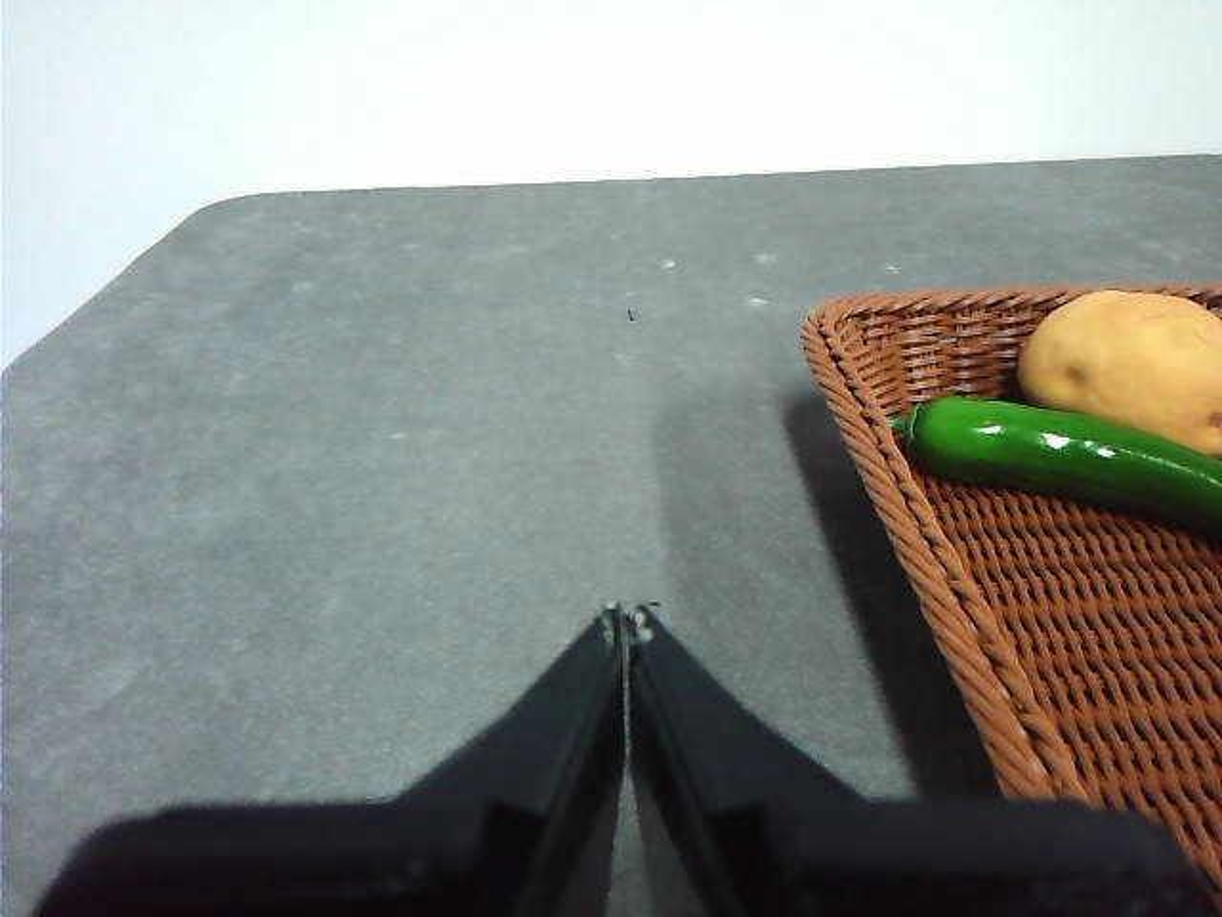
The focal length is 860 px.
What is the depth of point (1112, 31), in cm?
69.0
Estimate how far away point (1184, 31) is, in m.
0.692
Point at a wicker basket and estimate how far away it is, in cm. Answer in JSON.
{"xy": [898, 497], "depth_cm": 24.9}
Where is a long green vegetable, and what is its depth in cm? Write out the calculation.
Location: (1060, 457)
Edges: (1051, 494), (1070, 414)
Apparent size = √((1070 - 1051)² + (494 - 414)²) = 82 px
Real size ≈ 3.0 cm
Depth = focal length · real size / apparent size = 860 · 3.0 / 82 = 31.5 cm
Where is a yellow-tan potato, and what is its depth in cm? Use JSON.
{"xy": [1127, 365], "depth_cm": 31.9}
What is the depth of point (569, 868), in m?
0.082
